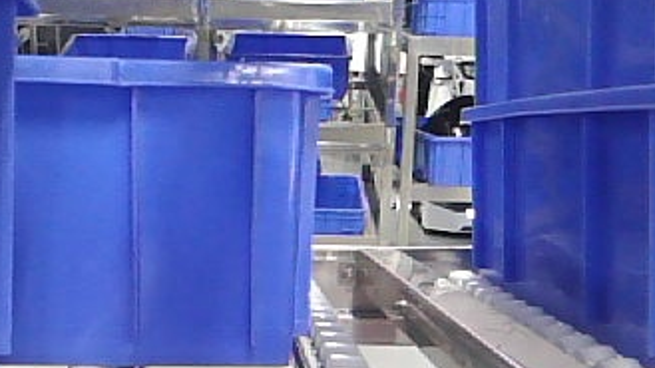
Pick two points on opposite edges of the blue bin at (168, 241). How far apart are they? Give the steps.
Physical span ≈ 17.0 cm
Endpoints: (165, 362), (174, 62)
Span in pixels = √((174 − 165)² + (362 − 62)²) = 300 px
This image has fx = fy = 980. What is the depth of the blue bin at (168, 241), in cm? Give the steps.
Distance = focal length × physical span / span in pixels = 980 × 17.0 / 300 = 55.5 cm
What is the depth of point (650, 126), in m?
0.56
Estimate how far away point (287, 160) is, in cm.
55.1
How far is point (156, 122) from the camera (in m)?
0.54
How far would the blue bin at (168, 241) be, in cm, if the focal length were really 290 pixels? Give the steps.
Distance = focal length × physical span / span in pixels = 290 × 17.0 / 300 = 16.4 cm
